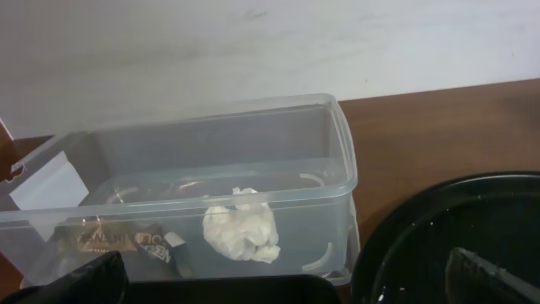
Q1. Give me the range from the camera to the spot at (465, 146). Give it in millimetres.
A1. 428 mm

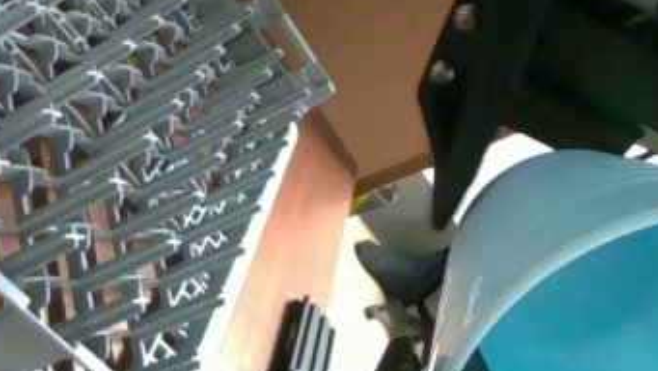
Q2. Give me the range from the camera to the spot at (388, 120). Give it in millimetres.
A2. 896 mm

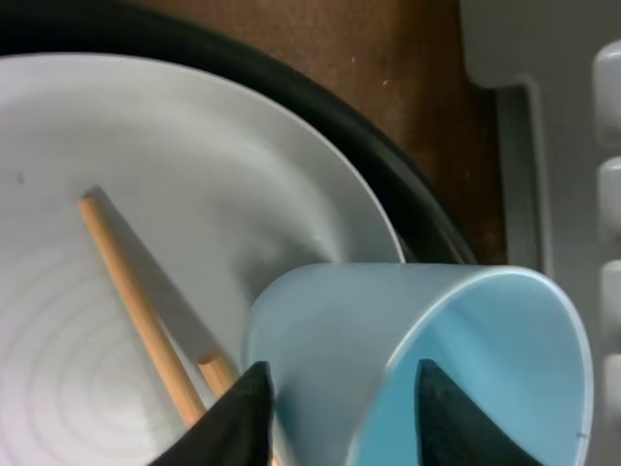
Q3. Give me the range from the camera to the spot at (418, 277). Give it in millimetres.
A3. 89 mm

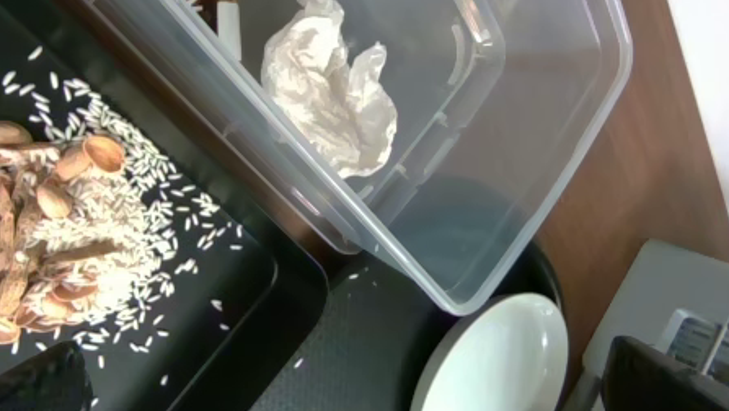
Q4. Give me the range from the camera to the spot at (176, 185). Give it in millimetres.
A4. 260 mm

